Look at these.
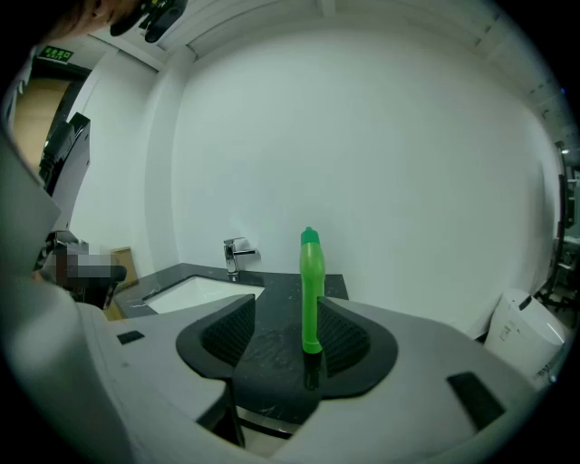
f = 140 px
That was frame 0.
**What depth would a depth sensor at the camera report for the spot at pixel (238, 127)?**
58.7 centimetres

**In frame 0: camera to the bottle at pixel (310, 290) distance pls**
19.2 centimetres

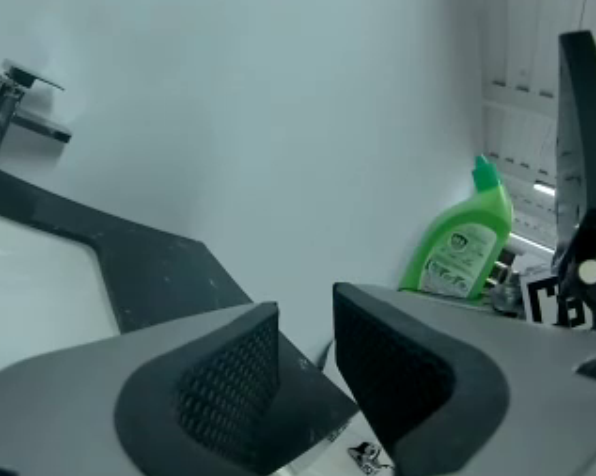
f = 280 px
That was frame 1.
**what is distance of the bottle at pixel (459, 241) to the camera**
28.3 centimetres

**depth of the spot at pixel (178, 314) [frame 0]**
6.0 centimetres

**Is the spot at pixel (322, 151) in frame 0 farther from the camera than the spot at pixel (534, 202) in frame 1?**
no

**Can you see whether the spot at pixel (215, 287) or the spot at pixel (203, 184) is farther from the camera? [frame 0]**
the spot at pixel (203, 184)

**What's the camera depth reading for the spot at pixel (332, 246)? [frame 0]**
54.6 centimetres

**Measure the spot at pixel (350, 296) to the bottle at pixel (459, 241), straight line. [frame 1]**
23.1 centimetres

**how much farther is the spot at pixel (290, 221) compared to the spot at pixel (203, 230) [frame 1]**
23.1 centimetres

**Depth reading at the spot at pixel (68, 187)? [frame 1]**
43.9 centimetres

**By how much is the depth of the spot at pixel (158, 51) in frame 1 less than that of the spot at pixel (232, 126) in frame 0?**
18.4 centimetres

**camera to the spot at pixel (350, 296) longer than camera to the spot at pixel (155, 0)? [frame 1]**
no

